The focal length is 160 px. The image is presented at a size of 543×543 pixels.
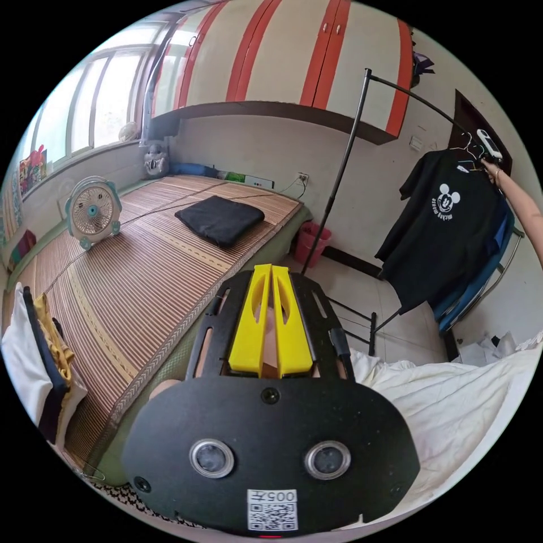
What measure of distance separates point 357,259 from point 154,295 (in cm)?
203.6

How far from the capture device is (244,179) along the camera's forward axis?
1.668 meters

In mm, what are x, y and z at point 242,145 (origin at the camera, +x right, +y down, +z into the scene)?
(-339, -1446, 1419)

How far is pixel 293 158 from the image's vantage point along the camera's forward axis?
137.7 cm

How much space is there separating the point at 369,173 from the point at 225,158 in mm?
1606

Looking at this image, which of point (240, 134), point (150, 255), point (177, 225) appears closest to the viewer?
point (150, 255)

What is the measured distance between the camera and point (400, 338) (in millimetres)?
1245

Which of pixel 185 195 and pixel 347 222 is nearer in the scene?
pixel 185 195

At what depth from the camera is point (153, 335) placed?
0.386 metres

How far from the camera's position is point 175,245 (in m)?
0.670

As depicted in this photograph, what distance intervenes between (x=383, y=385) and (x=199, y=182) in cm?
194.4

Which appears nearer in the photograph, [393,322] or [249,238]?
[249,238]

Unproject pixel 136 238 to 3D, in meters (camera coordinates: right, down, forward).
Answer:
(-0.732, -0.193, 0.653)

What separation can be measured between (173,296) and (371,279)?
2.119 m

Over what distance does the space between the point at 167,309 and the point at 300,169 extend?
1.676m

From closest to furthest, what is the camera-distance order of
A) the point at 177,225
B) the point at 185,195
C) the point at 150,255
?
1. the point at 150,255
2. the point at 177,225
3. the point at 185,195

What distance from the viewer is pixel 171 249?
2.128 feet

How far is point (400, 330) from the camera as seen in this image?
1.322 meters

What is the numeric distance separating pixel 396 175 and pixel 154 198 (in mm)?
2241

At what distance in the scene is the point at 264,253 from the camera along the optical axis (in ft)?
2.595

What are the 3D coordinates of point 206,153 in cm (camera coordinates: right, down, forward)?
(-84.1, -153.4, 156.5)

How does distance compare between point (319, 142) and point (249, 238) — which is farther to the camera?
point (319, 142)

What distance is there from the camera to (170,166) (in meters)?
1.544
